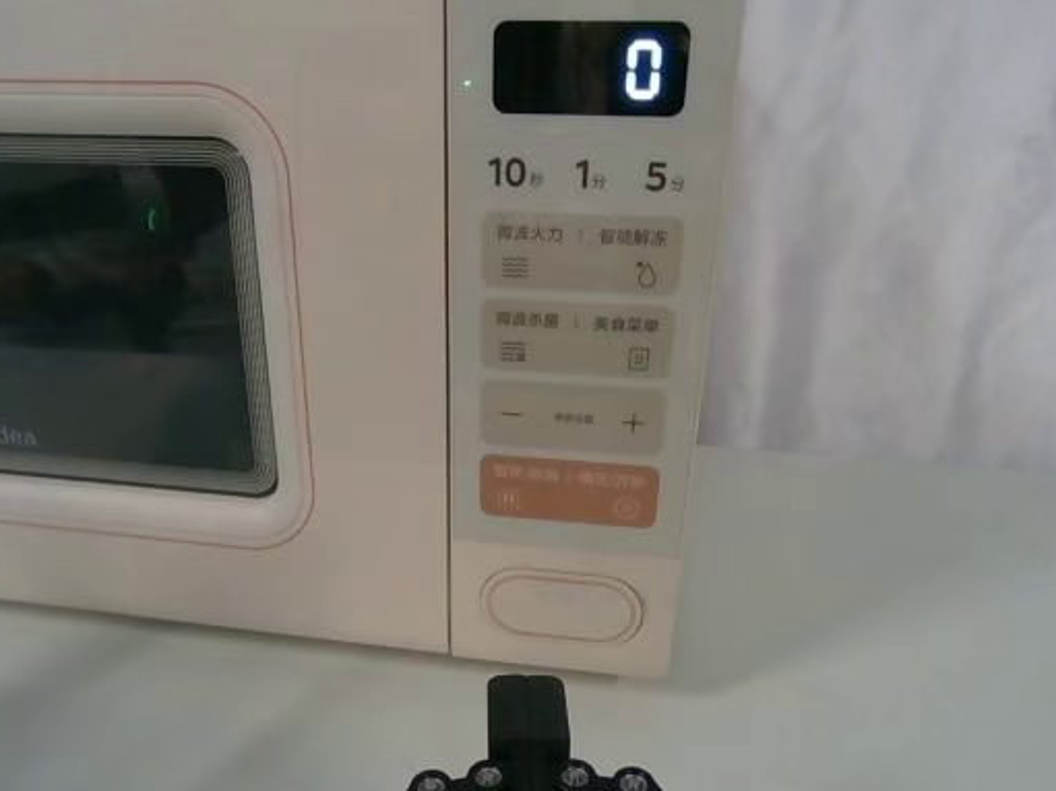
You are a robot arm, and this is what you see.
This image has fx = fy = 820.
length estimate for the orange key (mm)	58
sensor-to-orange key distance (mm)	271
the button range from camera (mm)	289
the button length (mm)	58
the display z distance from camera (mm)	220
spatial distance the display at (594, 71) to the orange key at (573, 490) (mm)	129
